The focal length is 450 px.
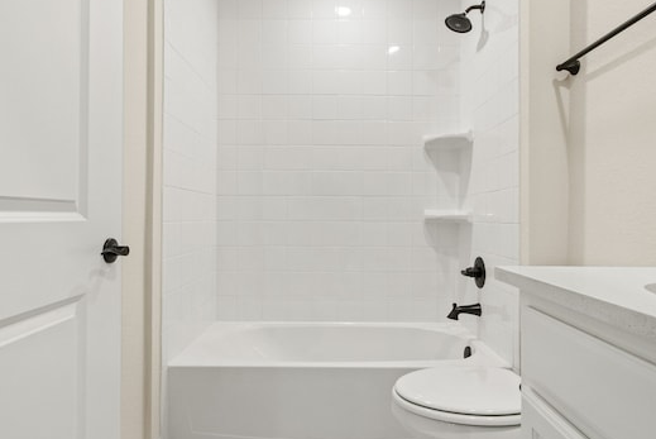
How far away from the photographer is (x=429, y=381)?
151 centimetres

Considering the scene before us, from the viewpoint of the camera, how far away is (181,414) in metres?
1.94

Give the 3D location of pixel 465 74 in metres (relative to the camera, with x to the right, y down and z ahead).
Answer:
(0.77, -0.81, 2.50)

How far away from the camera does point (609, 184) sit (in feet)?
4.71

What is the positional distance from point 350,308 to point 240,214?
843 millimetres

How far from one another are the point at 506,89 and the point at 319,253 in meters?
1.36

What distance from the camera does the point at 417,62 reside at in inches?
103

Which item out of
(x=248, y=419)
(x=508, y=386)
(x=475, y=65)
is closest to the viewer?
(x=508, y=386)

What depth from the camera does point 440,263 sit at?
104 inches

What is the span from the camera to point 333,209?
8.73 ft

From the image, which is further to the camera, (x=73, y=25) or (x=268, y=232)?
(x=268, y=232)

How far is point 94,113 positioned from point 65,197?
0.22 metres

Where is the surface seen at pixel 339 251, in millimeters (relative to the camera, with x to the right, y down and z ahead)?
(69, 185, 2665)

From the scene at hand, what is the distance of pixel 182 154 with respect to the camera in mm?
2068

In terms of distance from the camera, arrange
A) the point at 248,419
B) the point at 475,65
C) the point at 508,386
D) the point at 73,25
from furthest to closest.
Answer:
the point at 475,65 > the point at 248,419 > the point at 508,386 > the point at 73,25

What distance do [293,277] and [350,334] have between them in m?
0.46

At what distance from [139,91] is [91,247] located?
0.79 meters

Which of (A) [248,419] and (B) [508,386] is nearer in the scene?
(B) [508,386]

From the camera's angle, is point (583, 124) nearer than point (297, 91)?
Yes

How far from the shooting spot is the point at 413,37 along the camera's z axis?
2.63m

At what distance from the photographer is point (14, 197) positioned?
2.74ft

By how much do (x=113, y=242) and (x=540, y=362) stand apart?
1029 millimetres

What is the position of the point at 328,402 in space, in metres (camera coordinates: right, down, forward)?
(0.00, 0.76, 1.91)
